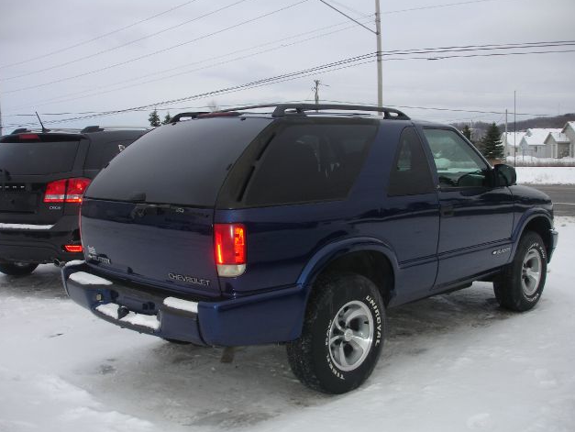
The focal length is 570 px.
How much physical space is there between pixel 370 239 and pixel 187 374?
163 cm

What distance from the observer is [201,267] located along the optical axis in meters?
3.12

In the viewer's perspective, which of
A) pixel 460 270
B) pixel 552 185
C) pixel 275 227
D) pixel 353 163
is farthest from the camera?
pixel 552 185

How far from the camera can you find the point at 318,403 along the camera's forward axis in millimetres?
3534

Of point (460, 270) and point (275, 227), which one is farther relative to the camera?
point (460, 270)

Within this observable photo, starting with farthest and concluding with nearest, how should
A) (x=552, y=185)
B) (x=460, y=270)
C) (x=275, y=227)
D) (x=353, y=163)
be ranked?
(x=552, y=185)
(x=460, y=270)
(x=353, y=163)
(x=275, y=227)

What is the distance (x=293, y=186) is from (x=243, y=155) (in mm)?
344

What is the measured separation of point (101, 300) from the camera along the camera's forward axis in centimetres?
374

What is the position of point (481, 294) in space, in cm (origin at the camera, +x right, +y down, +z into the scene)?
(211, 86, 615)

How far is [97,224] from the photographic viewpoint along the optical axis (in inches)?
151

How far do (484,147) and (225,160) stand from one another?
59622 millimetres

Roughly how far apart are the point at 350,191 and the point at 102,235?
168 cm

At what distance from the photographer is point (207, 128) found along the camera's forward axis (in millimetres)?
3790

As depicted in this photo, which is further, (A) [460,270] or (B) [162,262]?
(A) [460,270]

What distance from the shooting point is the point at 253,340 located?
3139 millimetres

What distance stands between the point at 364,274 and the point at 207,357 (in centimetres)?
140

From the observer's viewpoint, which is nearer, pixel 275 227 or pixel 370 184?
pixel 275 227

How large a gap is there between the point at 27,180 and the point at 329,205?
3794mm

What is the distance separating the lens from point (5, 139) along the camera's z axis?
629cm

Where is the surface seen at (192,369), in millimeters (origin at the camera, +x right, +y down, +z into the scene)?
(-696, 1118, 4133)

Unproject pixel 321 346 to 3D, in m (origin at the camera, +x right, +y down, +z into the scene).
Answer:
(0.20, 0.78, 3.41)

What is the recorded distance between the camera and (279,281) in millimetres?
3190

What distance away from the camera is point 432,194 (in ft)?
13.9
